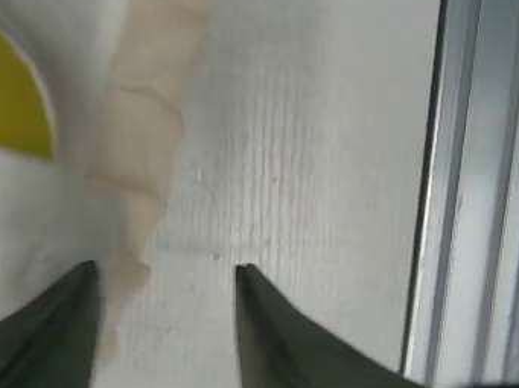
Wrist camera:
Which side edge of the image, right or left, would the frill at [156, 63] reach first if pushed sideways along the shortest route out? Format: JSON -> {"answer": "left"}
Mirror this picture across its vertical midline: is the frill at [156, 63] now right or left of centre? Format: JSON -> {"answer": "right"}
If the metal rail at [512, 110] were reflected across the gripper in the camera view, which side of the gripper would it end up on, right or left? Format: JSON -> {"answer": "left"}
